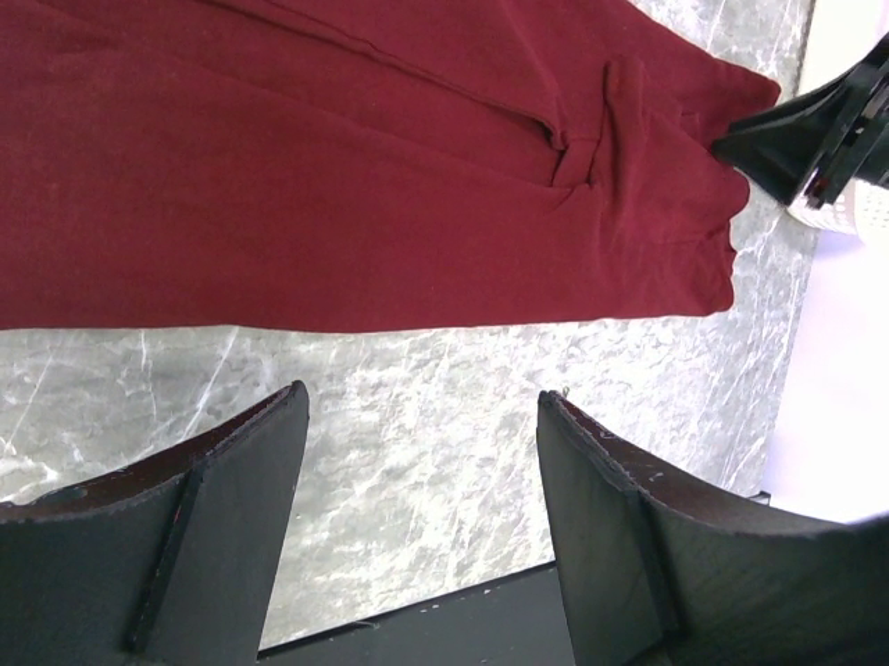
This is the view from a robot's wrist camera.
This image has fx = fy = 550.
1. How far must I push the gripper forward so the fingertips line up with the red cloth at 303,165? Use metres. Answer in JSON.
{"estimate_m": 0.157}
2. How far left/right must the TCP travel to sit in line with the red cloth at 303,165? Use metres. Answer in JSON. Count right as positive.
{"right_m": -0.066}
